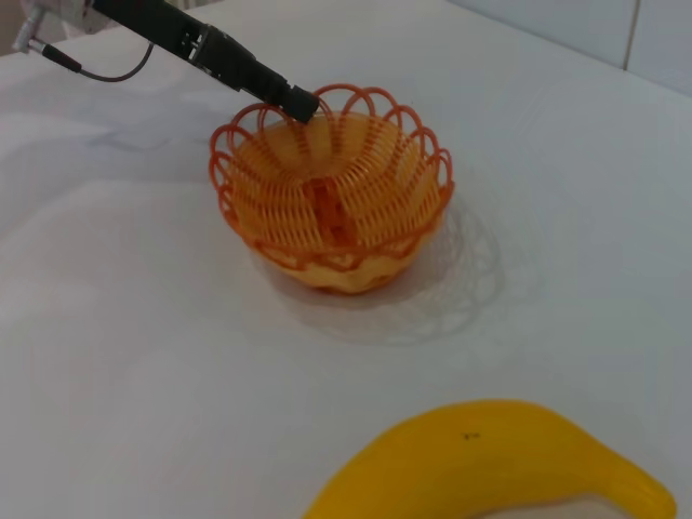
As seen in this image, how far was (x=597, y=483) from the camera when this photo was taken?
0.736ft

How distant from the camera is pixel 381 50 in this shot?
0.582 metres

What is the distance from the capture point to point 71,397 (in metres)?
0.293

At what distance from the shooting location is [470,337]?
300mm

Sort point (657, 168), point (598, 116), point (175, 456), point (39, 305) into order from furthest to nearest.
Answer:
point (598, 116), point (657, 168), point (39, 305), point (175, 456)

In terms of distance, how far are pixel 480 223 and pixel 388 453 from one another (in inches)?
7.16

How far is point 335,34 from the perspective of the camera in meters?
0.624

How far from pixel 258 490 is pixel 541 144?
0.292m

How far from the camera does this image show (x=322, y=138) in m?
0.419

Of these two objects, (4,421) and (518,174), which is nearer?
(4,421)

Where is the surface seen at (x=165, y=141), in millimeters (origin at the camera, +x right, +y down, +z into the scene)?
(-136, -87, 479)

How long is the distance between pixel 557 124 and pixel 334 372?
0.259 metres

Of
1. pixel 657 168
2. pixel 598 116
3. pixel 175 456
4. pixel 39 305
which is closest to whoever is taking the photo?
pixel 175 456

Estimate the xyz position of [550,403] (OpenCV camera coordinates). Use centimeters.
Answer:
(8.0, 5.8, 26.8)

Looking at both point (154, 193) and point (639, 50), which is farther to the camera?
point (639, 50)

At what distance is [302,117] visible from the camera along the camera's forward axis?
40.5 cm

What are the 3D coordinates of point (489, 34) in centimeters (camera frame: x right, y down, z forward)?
(12.1, -20.3, 58.9)

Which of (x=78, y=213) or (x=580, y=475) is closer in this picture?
(x=580, y=475)

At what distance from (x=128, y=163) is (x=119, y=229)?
82mm

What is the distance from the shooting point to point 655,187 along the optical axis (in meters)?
0.381

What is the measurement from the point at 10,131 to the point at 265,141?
0.236 m

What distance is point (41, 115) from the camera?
0.533m

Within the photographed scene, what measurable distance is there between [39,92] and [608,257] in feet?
1.592
